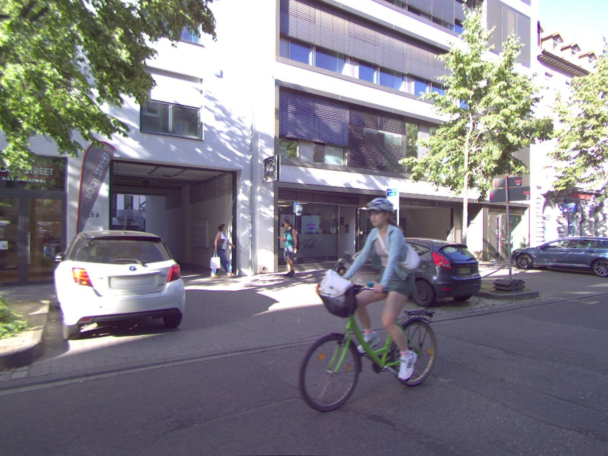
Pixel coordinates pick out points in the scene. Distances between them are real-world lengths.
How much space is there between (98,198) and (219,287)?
443cm

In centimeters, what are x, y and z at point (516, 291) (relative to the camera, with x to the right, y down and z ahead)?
(533, 154, 963)

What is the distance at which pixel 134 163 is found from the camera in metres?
12.6

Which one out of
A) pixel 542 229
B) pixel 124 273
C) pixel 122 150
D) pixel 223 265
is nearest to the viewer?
pixel 124 273

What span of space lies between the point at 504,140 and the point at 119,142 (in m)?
11.2

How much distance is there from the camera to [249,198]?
1293 centimetres

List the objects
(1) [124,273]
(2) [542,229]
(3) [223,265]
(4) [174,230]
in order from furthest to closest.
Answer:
(2) [542,229], (4) [174,230], (3) [223,265], (1) [124,273]

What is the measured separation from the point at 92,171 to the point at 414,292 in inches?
384

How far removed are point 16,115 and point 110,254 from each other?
2.88m

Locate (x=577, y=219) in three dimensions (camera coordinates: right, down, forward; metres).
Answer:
(19.45, -0.56, 27.54)

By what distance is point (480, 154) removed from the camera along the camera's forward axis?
1220cm

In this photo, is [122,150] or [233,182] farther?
[233,182]

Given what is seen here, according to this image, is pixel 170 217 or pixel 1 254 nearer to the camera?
pixel 1 254

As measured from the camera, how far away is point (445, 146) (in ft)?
40.1

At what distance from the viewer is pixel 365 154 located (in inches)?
641

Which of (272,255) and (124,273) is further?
(272,255)

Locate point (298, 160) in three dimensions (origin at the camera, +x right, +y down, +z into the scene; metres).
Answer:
(-0.24, -2.39, 13.96)

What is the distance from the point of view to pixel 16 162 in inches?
240

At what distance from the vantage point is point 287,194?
46.0 feet

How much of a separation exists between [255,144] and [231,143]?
89 centimetres

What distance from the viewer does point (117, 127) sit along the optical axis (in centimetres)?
695

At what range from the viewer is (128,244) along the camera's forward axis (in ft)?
17.5

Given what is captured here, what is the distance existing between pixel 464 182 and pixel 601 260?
23.4ft
